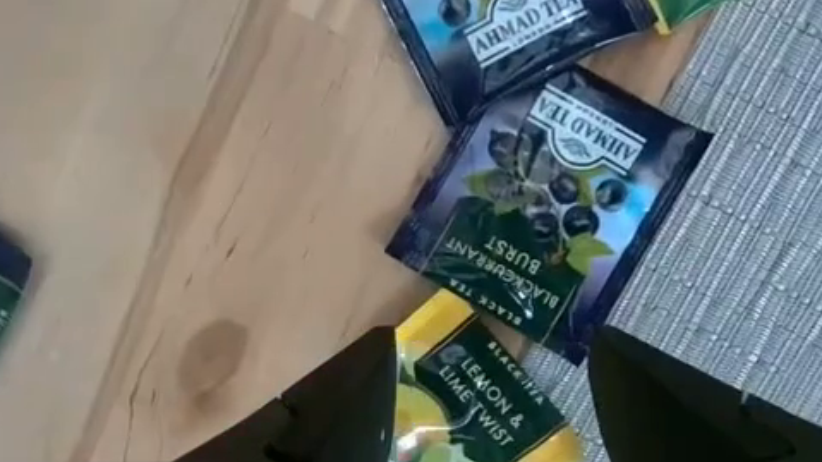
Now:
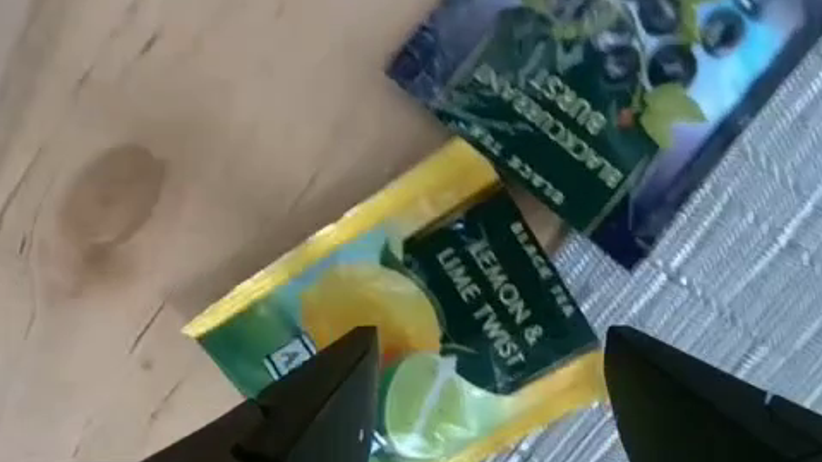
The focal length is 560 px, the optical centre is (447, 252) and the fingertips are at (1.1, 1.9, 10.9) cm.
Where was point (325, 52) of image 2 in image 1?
[345, 243]
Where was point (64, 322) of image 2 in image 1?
[182, 448]
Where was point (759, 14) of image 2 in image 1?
[634, 179]
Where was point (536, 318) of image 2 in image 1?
[517, 408]
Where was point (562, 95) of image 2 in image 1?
[507, 251]
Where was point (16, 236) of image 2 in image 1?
[148, 392]
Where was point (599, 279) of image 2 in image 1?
[560, 374]
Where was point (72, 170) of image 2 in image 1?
[185, 340]
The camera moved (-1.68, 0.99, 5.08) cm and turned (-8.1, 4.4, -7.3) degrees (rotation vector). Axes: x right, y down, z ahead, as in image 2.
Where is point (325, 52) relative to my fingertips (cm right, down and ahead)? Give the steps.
Same point in image 1: (345, 243)
Lens distortion: small
Corrected for the turn = (345, 243) rotated by (8.1, -4.4, 7.3) degrees = (305, 146)
Shift in y = 146 - 52 = 94 px
Pixels from centre = 146 - 252 = -106 px
Depth = (focal length × move down - pixels from centre × move ahead) / shift = (560 × 0.99 - (-106) × 5.08) / 94 = (554.4 - (-538.48)) / 94 = 1092.88 / 94 = 11.6 cm
Right of the camera = (x - centre x) × depth / focal length = (325 - 447) × 11.6 / 560 = -2.5 cm
Down from the camera = (y - centre y) × depth / focal length = (52 - 252) × 11.6 / 560 = -4.1 cm
From the fingertips = (right, down, depth) - fingertips = (-2.5, -4.1, 11.6) - (1.1, 1.9, 10.9) = (-3.6, -6.0, 0.7) cm
Between the fingers? no
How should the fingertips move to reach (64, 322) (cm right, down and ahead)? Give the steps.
Same point in image 1: (182, 448)
Lens distortion: small
Corrected for the turn = (182, 448) rotated by (8.1, -4.4, 7.3) degrees = (119, 331)
Shift in x = 119 - 64 = 55 px
Pixels from centre = 119 - 447 = -328 px
Depth = (focal length × move right - pixels from centre × move ahead) / shift = (560 × (-1.68) - (-328) × 5.08) / 55 = (-940.8 - (-1666.24)) / 55 = 725.44 / 55 = 13.2 cm
Right of the camera = (x - centre x) × depth / focal length = (64 - 447) × 13.2 / 560 = -9.0 cm
Down from the camera = (y - centre y) × depth / focal length = (322 - 252) × 13.2 / 560 = 1.6 cm
From the fingertips = (right, down, depth) - fingertips = (-9.0, 1.6, 13.2) - (1.1, 1.9, 10.9) = (-10.1, -0.3, 2.3) cm
Between the fingers? no
